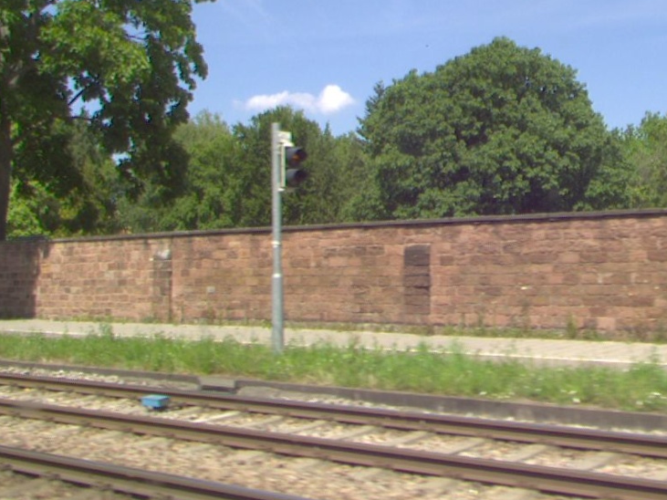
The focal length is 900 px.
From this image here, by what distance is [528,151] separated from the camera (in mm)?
57779

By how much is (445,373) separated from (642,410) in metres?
2.72

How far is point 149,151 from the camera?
28.6 meters

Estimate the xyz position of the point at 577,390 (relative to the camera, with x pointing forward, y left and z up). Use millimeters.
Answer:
(8935, -2508, -1383)

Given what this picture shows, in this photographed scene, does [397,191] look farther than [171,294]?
Yes

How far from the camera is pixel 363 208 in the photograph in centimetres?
6598

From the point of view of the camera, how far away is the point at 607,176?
59555 millimetres

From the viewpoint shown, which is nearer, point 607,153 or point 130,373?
point 130,373

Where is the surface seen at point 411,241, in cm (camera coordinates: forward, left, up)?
(1716, -155, 15)

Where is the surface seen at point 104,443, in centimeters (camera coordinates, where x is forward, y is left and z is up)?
(877, 208, -174)

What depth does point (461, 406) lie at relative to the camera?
9.37 m

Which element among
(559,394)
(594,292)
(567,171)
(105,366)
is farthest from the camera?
(567,171)

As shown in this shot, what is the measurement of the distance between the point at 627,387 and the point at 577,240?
6.58 meters

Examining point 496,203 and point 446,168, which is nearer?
point 446,168

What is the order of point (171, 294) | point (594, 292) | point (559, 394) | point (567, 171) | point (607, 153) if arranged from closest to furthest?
point (559, 394) → point (594, 292) → point (171, 294) → point (567, 171) → point (607, 153)

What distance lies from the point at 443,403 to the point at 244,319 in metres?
11.1

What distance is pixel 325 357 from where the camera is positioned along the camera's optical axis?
11818 millimetres

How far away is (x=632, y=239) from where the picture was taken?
1420 cm

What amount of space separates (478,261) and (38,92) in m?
18.6

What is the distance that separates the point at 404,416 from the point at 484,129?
55825 millimetres

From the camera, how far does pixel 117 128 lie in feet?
90.4

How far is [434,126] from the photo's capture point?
2389 inches

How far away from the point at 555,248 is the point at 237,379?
6.36 meters
